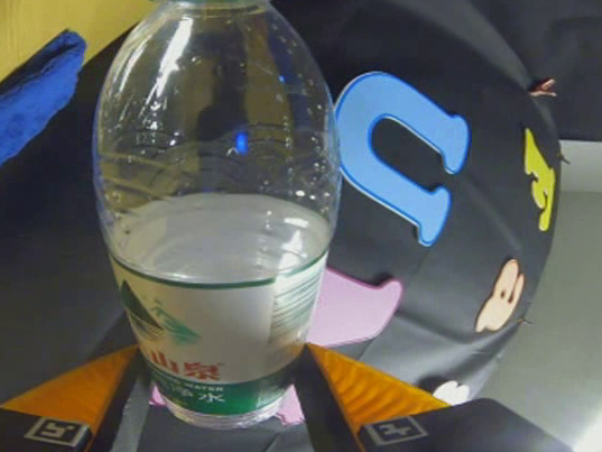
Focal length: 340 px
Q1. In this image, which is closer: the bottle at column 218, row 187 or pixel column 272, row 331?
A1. the bottle at column 218, row 187

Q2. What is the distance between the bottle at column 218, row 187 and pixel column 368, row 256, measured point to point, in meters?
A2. 0.495 meters

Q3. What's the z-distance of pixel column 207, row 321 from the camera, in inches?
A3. 3.4 inches

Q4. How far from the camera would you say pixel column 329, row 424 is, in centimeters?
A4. 9.1 centimeters

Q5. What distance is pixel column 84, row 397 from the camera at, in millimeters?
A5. 80 millimeters

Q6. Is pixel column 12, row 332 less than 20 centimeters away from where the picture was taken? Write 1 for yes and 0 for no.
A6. 0

